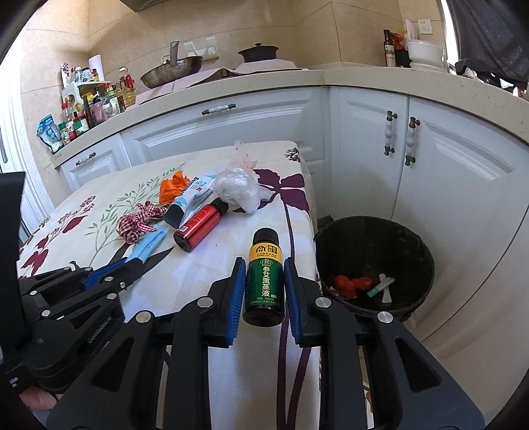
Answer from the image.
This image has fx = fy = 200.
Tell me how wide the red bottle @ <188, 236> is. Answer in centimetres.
2.3 centimetres
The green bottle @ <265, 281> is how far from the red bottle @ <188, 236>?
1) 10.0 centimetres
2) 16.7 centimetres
1
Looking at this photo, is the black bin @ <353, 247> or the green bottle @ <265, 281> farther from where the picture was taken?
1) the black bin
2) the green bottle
1
